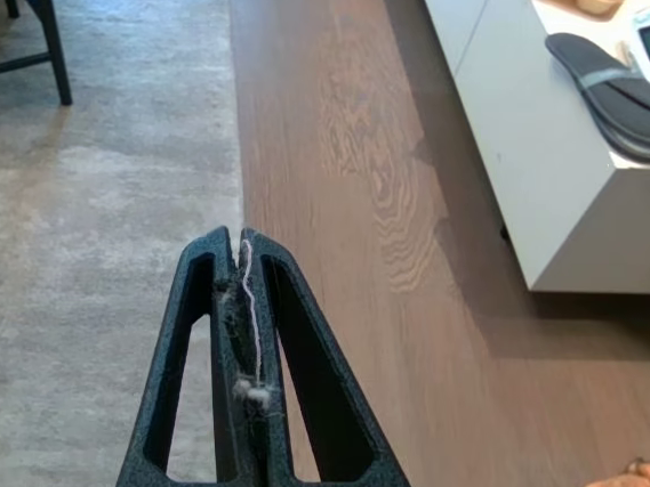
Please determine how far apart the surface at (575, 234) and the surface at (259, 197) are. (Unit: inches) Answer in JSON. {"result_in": 23.4}
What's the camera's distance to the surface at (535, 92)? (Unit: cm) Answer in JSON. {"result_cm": 140.4}
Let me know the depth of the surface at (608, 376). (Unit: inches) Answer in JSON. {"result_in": 56.8}
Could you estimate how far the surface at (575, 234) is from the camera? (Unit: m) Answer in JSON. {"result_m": 1.278}
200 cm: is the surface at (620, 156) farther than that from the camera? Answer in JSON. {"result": false}
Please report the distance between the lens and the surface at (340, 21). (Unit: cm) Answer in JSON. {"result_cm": 204.0}
